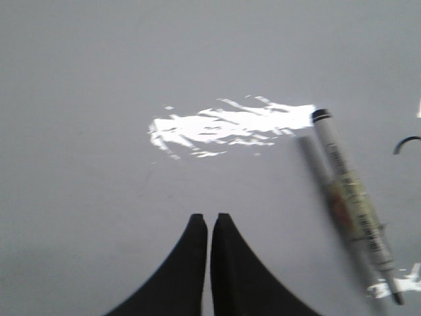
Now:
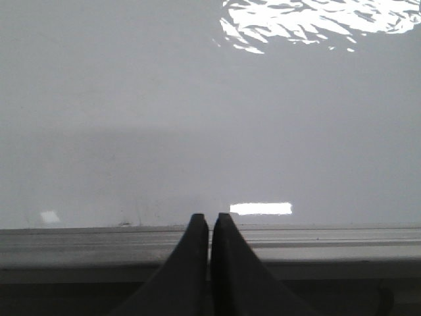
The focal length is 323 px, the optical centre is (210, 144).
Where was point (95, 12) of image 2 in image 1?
[11, 208]
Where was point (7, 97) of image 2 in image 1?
out of view
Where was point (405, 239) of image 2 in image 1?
out of view
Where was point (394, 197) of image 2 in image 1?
out of view
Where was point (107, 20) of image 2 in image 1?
[22, 214]
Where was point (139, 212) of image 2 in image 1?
out of view
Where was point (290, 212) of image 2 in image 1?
out of view
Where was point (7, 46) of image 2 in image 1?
out of view
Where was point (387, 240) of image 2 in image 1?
out of view
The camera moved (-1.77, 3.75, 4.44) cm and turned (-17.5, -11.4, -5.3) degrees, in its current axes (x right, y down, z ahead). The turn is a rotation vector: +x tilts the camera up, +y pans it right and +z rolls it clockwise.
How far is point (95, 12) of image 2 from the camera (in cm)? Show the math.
In image 1: (11, 208)
Lens distortion: small
Without the rotation = (11, 208) rotated by (17.5, 11.4, 5.3) degrees = (92, 93)
Shift in y = 93 − 12 = 81 px
Pixels from centre = 93 − 144 = -51 px
Depth = (focal length × move down − pixels from centre × move ahead) ÷ shift = (323 × 3.75 − (-51) × 4.44) ÷ 81 = (1211.25 − (-226.44)) ÷ 81 = 1437.69 ÷ 81 = 17.7 cm
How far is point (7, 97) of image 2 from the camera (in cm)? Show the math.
In image 1: out of view, so can't triangulate
Depth ≈ 18.1 cm
